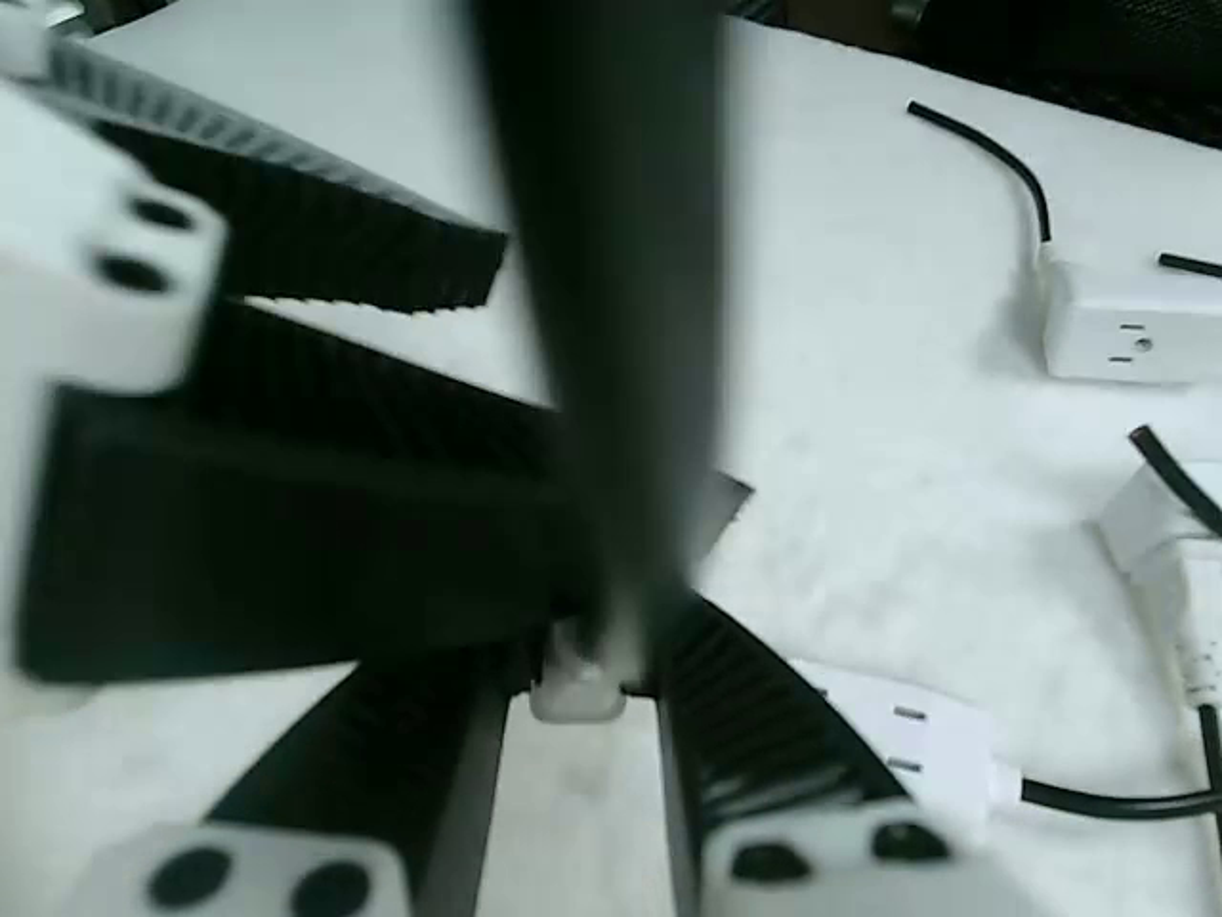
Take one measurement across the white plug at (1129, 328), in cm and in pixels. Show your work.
True size ≈ 3.4 cm
Edge pixels: (1126, 381), (1132, 278)
Size in the image = √((1132 - 1126)² + (381 - 278)²) = 103 px
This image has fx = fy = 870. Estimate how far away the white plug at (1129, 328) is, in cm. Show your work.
Distance from the camera = focal length × true size / size in the image = 870 × 3.4 / 103 = 28.7 cm
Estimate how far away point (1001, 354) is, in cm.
31.0
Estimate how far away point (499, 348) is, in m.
0.335
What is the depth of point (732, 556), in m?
0.260
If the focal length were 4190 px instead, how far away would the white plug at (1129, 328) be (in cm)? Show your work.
Distance from the camera = focal length × true size / size in the image = 4190 × 3.4 / 103 = 138.3 cm
